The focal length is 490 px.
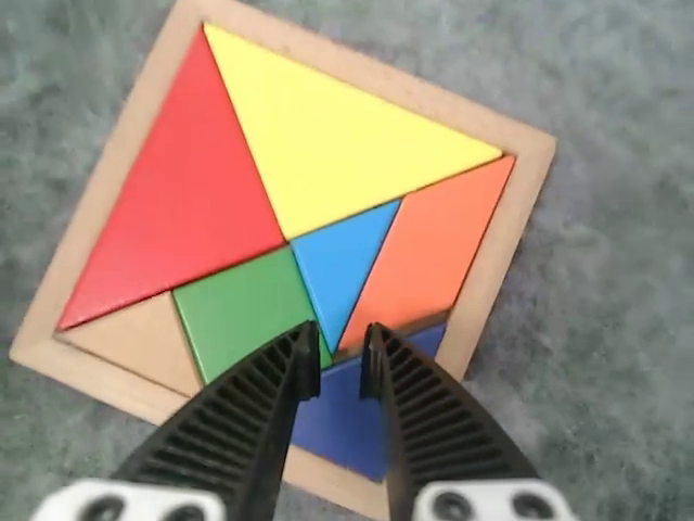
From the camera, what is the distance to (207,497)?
0.073 metres

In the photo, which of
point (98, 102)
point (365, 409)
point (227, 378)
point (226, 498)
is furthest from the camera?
point (98, 102)

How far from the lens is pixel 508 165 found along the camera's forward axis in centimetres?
14.9

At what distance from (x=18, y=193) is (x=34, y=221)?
0.011 m

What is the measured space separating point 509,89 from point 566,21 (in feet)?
0.098

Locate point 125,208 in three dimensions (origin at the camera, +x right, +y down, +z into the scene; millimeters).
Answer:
(-64, -13, 147)

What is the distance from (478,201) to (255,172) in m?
0.067

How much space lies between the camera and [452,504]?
0.243 feet

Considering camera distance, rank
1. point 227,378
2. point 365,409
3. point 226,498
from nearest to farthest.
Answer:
point 226,498
point 227,378
point 365,409

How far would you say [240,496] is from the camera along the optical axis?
0.077 meters

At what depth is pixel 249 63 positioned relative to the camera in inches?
5.89

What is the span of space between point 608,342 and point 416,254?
0.067 meters

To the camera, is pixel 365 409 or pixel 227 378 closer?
pixel 227 378

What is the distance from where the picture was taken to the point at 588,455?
0.495ft

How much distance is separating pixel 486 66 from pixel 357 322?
0.305 ft

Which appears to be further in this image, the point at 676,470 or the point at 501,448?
the point at 676,470

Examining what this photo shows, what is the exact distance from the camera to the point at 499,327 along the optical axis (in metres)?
0.154

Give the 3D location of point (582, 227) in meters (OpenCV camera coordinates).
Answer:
(0.076, -0.009, 0.156)

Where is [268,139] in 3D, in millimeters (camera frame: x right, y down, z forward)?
(-22, -34, 147)

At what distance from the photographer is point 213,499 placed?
0.238 ft

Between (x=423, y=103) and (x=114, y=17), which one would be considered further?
(x=114, y=17)

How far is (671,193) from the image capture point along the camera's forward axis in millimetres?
157

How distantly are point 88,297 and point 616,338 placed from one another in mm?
160
